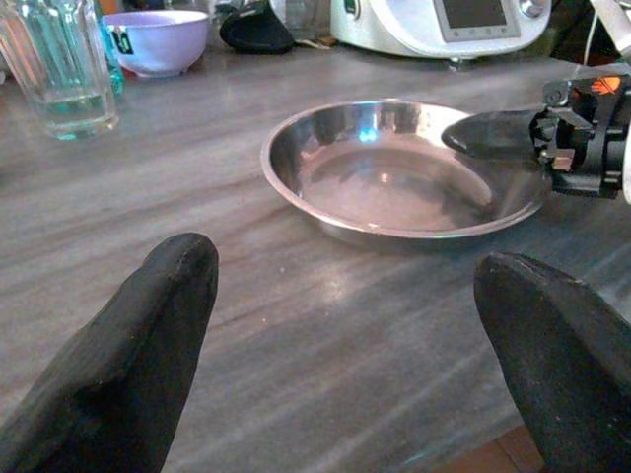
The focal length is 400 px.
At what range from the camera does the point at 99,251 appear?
0.204m

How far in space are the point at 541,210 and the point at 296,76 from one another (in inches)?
13.15

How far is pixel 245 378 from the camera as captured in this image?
14.3 centimetres

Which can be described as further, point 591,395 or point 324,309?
point 324,309

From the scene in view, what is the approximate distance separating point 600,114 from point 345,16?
1.560 feet

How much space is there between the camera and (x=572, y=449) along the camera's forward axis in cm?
6.7

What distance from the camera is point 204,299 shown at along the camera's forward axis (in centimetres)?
9.1

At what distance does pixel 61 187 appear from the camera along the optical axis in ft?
0.851

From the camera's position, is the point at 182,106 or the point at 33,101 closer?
the point at 33,101

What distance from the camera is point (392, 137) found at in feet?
0.964

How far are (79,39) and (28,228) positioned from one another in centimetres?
17.7

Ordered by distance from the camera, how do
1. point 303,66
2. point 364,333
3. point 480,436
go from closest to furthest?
point 480,436
point 364,333
point 303,66

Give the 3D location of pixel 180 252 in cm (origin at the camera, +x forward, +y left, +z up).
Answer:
(8.5, 3.0, -0.4)

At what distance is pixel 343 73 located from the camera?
0.475 meters

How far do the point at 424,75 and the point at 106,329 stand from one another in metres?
0.481

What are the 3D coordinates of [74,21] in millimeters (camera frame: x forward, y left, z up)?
(305, 190, 165)

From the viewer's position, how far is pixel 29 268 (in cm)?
19.3

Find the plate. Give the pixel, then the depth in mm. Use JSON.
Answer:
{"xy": [393, 177], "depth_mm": 259}
